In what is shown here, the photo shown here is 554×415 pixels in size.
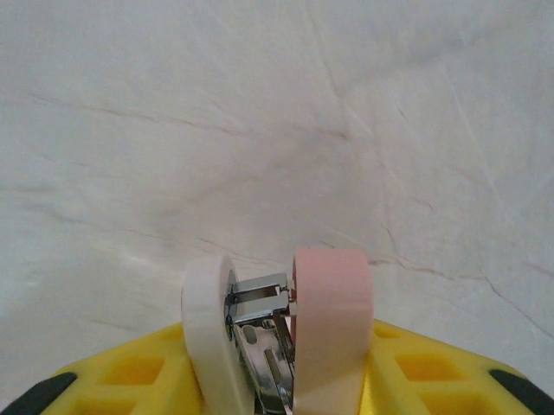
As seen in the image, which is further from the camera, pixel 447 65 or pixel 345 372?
pixel 447 65

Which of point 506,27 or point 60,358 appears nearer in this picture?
point 506,27

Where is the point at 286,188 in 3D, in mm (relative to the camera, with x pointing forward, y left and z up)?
(140, -6, 8)

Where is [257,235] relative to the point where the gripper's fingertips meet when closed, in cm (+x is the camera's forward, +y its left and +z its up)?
(5.3, 0.8, 2.4)

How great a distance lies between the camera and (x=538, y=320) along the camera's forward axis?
138 mm

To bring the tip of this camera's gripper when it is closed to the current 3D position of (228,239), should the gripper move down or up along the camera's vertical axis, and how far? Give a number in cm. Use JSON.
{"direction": "up", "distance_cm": 2.2}

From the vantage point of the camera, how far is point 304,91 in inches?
5.21

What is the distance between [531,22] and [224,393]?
0.154 m

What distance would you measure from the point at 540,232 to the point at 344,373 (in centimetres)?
11.1

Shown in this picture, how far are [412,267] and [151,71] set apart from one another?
13.4 centimetres

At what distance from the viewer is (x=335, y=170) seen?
0.449ft

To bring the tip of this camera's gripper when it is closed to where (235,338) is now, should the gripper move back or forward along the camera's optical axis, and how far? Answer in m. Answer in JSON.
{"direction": "back", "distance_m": 0.017}

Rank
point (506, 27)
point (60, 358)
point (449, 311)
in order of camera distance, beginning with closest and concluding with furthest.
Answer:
point (506, 27)
point (449, 311)
point (60, 358)

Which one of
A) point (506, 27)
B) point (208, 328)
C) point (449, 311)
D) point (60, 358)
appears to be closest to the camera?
point (208, 328)

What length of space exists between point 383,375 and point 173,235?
110 millimetres

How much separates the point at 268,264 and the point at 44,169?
10.9cm

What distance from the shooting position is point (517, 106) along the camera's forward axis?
0.409 feet

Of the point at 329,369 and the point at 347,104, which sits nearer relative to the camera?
the point at 329,369

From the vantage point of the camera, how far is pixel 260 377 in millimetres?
80

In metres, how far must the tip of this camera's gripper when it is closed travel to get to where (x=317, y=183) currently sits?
0.066

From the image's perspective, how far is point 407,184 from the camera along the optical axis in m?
0.134

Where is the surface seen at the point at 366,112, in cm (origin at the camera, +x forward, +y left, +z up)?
(13.1, -3.6, 3.7)

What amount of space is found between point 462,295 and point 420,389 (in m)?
0.098

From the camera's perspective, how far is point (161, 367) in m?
0.069

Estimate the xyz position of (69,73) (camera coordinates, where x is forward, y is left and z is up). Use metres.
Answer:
(0.142, 0.086, 0.057)

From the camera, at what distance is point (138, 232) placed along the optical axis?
0.498ft

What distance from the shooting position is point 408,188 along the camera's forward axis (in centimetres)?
13.5
